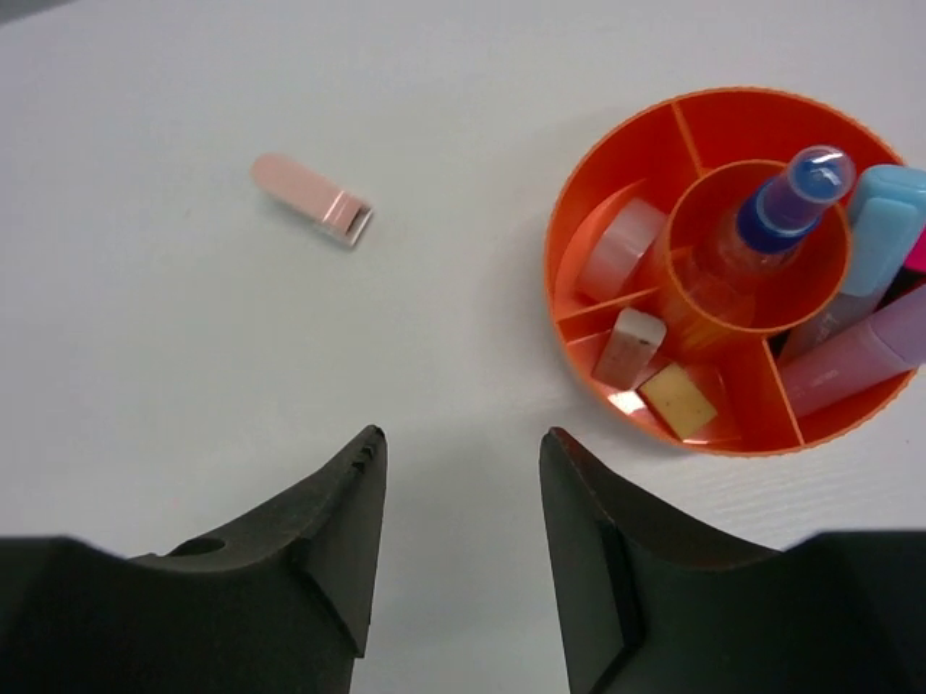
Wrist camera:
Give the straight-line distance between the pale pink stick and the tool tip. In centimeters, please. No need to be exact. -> roughly 16 centimeters
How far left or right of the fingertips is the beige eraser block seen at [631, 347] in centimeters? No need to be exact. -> right: 7 centimeters
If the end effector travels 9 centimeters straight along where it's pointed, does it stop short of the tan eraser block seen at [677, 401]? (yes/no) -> no
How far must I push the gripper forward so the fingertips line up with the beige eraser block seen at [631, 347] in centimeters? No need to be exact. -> roughly 8 centimeters
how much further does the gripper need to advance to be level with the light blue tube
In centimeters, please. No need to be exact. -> roughly 7 centimeters
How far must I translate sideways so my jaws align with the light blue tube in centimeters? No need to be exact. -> right: 14 centimeters
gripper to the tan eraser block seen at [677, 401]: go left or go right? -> right
